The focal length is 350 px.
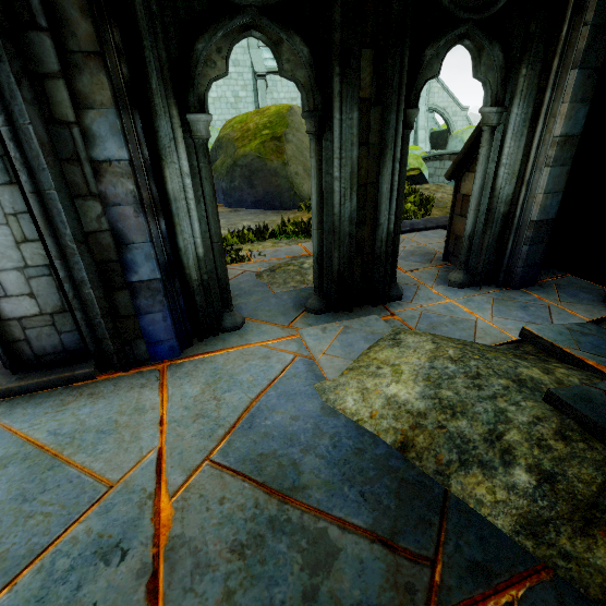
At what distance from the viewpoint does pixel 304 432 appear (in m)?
2.68

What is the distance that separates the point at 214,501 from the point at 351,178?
321cm

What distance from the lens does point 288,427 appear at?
2724mm

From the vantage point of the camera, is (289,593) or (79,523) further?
(79,523)

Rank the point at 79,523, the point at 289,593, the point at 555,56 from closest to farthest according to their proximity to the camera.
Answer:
the point at 289,593 → the point at 79,523 → the point at 555,56

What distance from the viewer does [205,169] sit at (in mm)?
3424

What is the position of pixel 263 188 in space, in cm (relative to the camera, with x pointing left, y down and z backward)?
(140, -403, -1256)

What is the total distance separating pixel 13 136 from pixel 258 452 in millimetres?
2859

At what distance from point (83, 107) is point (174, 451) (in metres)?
2.61

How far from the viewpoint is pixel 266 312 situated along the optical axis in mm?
4519

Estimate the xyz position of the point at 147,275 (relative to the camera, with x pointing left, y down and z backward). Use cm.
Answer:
(143, -25, -325)

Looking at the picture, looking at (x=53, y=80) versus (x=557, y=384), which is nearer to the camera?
(x=53, y=80)

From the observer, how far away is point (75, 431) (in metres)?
2.79

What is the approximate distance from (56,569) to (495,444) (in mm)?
2733

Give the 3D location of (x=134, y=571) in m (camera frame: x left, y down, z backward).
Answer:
(0.92, 1.46, -1.84)

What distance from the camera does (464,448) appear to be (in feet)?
7.63

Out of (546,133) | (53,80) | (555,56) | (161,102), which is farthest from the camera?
(546,133)

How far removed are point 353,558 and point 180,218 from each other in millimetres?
3056

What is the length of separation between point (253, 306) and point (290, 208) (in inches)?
320

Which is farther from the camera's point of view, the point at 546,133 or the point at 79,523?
the point at 546,133

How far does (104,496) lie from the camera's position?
7.40 feet

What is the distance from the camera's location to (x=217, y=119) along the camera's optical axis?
2441 cm

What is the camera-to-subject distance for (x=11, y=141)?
2575 mm
